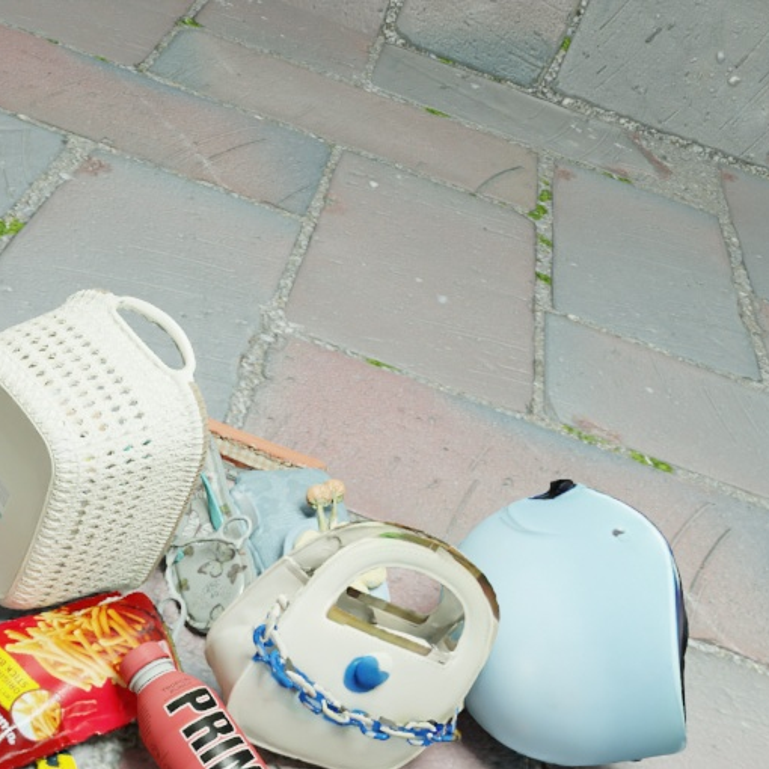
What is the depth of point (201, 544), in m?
1.173
